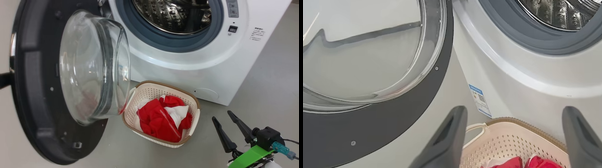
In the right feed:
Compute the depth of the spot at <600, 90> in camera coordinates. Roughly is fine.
Around 346 millimetres.
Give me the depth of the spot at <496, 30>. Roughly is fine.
Around 524 millimetres.
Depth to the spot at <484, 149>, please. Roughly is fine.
Around 595 millimetres.
